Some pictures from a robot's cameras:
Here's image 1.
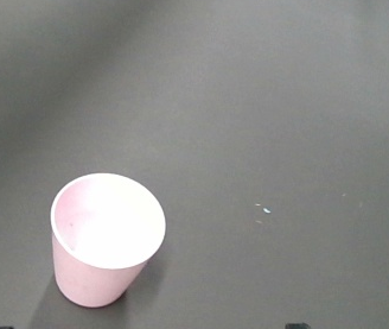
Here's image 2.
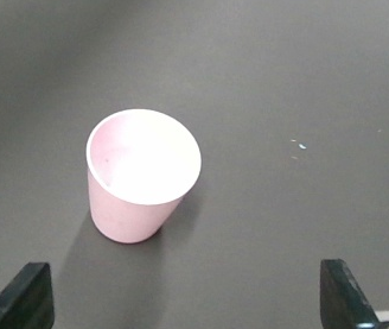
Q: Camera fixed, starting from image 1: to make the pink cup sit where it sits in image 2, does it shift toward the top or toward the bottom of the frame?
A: toward the top
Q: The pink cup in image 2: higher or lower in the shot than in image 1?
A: higher
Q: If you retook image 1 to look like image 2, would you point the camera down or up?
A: down
